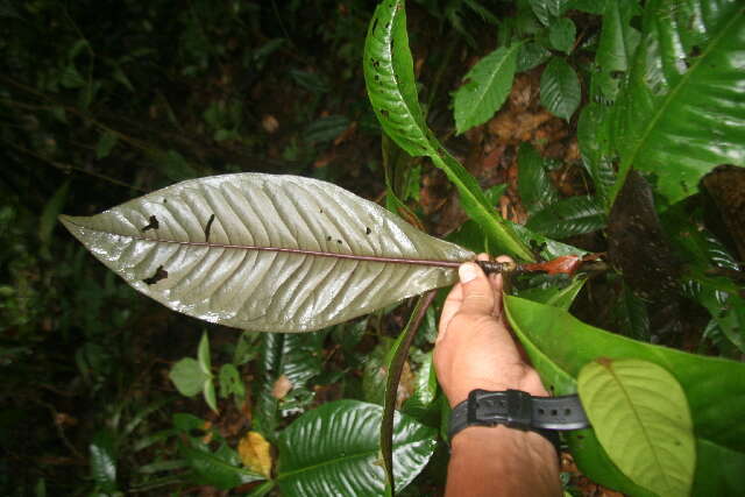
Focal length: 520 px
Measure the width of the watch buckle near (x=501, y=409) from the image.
20 mm
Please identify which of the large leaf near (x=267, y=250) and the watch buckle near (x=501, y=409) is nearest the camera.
the watch buckle
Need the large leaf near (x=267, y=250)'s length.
304 mm
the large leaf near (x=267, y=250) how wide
112 mm
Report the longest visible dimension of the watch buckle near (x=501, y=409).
40 mm
